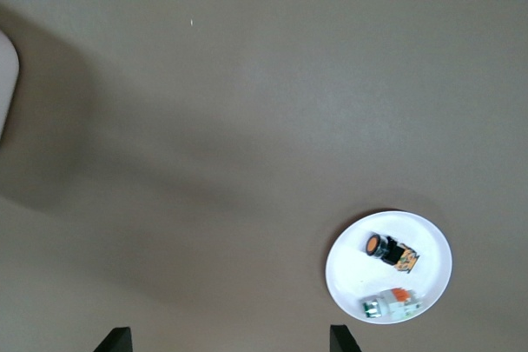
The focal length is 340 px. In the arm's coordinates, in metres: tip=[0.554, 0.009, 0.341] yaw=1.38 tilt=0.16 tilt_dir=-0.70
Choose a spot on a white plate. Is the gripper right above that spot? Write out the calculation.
White plate: pixel (358, 277)
Going straight down, the gripper lands at: (261, 191)
Gap right in the image ≈ 0.151 m
Gap up in the image ≈ -0.137 m
Image right, in the arm's axes = (cos(yaw), sin(yaw)) = (cos(1.38), sin(1.38)) = (0.190, 0.982)
Image up, in the arm's axes = (-sin(yaw), cos(yaw)) = (-0.982, 0.190)
Move = gap right × image right + gap up × image up = 0.151 × (0.190, 0.982) + (-0.137) × (-0.982, 0.190) = (0.163, 0.122) m
Target = tip + move = (0.554, 0.009) + (0.163, 0.122) = (0.717, 0.131) m
Length of the move = √(0.163² + 0.122²) = 0.204 m
Lined up (within 0.02 m)? 0.204 ≥ 0.02, so no
